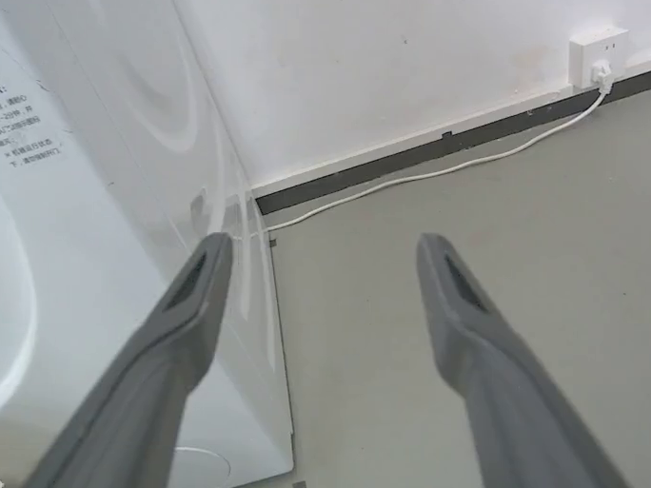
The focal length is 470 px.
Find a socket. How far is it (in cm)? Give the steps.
Pixel: (595, 47)
Endpoints: (569, 58), (626, 58)
Size in the image = 626 - 569 = 57 px
Physical size: about 10.5 cm
Depth = focal length * physical size / size in the image = 470 * 10.5 / 57 = 86.6 cm
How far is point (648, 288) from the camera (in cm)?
58.9
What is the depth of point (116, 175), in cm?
29.2
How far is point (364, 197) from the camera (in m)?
0.916
